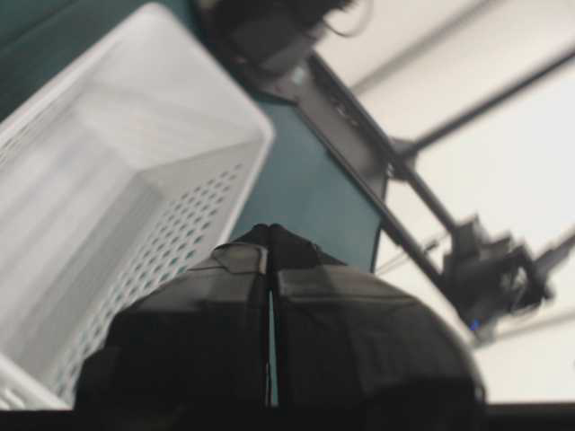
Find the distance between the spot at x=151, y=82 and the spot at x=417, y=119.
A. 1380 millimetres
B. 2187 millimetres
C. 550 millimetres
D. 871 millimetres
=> D
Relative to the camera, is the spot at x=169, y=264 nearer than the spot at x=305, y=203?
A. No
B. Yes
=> B
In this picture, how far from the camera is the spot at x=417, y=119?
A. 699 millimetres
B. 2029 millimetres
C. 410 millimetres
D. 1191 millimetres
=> D
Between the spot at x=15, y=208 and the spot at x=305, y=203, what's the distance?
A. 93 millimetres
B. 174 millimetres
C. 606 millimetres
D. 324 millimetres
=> D
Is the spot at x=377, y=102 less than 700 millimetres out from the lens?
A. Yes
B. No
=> B
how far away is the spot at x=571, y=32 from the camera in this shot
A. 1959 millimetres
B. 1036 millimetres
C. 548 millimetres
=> B
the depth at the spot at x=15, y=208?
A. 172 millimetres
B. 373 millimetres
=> B
